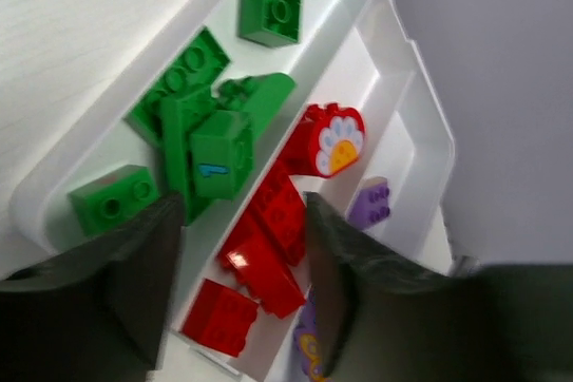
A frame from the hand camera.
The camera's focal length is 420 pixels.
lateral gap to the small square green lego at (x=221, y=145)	left 0.011 m
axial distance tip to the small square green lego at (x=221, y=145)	0.036 m
